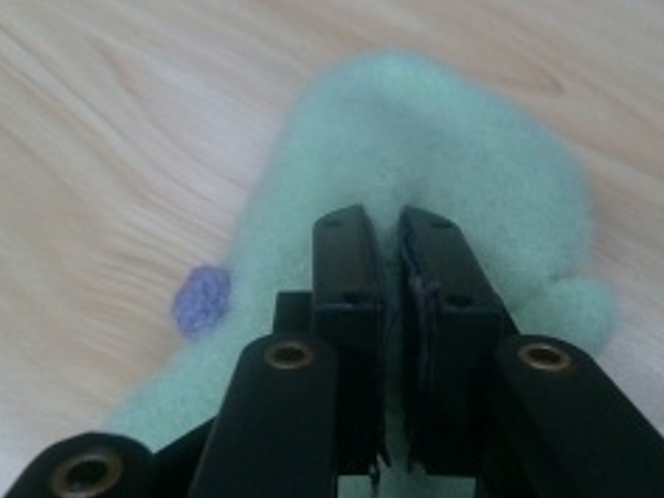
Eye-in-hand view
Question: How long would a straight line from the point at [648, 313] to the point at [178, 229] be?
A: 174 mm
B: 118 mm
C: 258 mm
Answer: B

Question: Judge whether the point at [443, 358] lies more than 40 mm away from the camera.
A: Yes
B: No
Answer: A

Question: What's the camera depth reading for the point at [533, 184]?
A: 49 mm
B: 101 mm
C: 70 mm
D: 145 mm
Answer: D

